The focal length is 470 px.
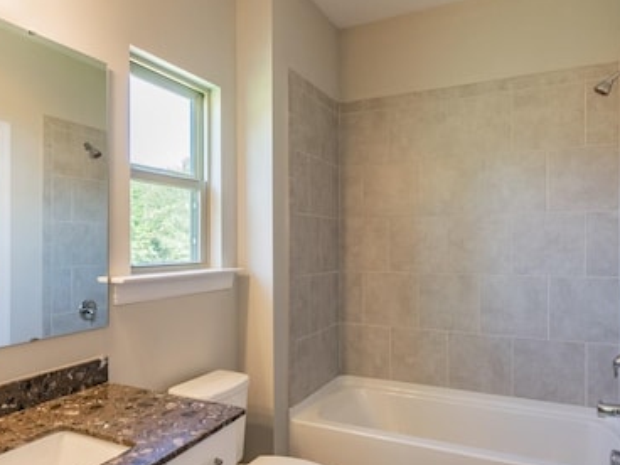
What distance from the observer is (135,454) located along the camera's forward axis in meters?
1.04

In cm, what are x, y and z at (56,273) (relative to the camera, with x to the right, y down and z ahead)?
(-80, 13, 141)

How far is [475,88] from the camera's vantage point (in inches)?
110

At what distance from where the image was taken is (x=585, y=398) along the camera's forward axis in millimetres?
2565

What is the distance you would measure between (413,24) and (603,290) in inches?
72.5

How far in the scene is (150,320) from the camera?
70.4 inches

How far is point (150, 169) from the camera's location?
1.93 metres

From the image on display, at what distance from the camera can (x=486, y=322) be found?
109 inches

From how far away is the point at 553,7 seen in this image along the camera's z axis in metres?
2.64

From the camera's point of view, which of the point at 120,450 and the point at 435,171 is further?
the point at 435,171

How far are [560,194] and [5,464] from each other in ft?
8.79

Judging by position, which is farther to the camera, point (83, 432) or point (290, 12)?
point (290, 12)

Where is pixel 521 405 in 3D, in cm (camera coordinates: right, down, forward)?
(114, 94, 264)

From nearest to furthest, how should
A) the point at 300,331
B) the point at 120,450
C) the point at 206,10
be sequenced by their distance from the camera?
1. the point at 120,450
2. the point at 206,10
3. the point at 300,331

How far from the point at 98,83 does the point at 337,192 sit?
176cm

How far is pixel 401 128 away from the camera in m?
2.97

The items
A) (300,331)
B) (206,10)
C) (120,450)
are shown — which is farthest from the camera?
(300,331)

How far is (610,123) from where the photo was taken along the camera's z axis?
8.30ft

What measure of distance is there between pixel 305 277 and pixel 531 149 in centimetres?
142

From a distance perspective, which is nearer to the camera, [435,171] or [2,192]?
[2,192]

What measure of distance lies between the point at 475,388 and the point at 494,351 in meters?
0.24

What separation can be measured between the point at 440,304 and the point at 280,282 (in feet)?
3.55

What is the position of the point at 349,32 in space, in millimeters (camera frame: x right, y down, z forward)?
(244, -1297, 3111)
